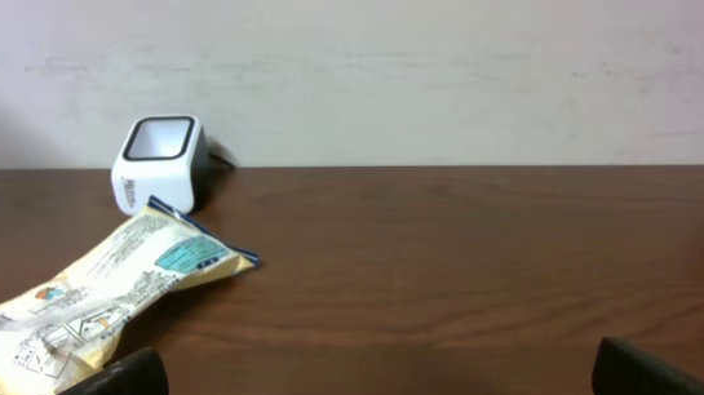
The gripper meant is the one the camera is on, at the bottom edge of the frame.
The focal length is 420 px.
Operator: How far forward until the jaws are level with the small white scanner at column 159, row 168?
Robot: 374 mm
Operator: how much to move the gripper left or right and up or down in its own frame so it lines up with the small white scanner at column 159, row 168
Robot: Left: 237 mm; down: 57 mm
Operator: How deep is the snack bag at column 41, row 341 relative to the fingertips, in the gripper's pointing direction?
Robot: 142 mm
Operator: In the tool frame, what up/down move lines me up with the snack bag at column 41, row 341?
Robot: Down: 106 mm
